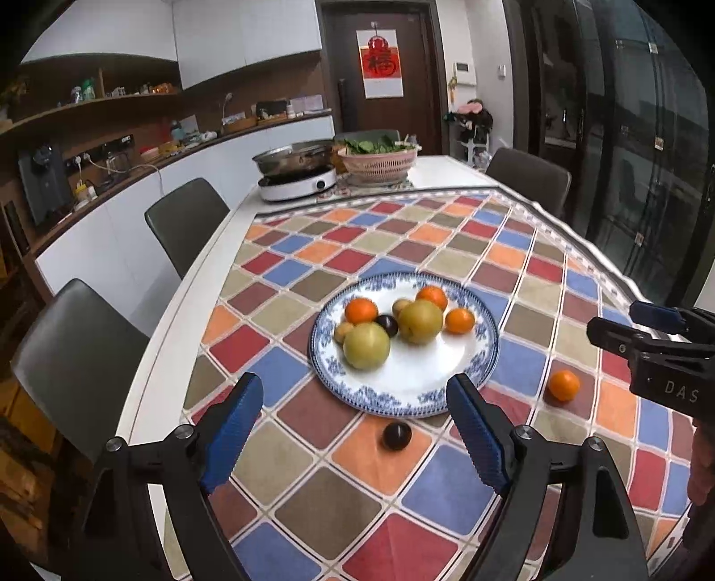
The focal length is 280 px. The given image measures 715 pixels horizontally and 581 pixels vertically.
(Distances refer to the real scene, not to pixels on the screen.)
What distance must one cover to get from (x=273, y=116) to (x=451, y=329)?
6.598 feet

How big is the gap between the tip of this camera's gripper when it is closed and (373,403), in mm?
129

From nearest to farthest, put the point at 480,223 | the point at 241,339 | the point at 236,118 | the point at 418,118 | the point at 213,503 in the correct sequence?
1. the point at 213,503
2. the point at 241,339
3. the point at 480,223
4. the point at 236,118
5. the point at 418,118

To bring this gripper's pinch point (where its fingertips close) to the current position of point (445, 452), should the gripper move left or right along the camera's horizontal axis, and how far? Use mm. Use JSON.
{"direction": "right", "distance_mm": 81}

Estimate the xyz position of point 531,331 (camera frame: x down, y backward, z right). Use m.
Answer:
(0.035, -0.294, 0.222)

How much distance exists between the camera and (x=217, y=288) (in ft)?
1.478

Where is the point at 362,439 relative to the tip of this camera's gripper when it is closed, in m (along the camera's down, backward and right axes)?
(0.089, -0.099, 0.008)

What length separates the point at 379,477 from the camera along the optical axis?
0.656ft

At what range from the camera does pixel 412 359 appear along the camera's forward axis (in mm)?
288

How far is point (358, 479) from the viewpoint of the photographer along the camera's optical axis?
0.200 meters

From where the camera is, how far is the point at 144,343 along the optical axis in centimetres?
63.1

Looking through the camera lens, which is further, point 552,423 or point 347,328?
point 347,328

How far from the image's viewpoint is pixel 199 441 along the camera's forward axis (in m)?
0.066

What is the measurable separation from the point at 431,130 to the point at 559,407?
2505mm

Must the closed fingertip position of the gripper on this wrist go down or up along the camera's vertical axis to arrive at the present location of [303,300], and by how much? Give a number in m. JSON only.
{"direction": "up", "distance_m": 0.040}

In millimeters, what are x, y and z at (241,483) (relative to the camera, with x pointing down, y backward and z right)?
(167, -201, -105)

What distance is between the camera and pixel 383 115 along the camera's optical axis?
1.933 m

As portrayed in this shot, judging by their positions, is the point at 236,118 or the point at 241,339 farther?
the point at 236,118

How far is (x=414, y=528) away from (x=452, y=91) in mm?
2555

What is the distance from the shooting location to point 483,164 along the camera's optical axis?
1744 millimetres

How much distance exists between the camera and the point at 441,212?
57.8 cm

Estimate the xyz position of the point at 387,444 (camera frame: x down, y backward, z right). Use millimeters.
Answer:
(120, -212, 28)

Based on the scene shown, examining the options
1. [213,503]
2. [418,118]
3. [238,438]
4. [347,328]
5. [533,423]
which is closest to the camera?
[238,438]

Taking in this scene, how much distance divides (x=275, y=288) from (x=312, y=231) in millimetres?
196

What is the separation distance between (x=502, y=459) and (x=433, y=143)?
103.31 inches

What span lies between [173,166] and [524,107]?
219.9 cm

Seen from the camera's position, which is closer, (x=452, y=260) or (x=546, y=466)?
(x=546, y=466)
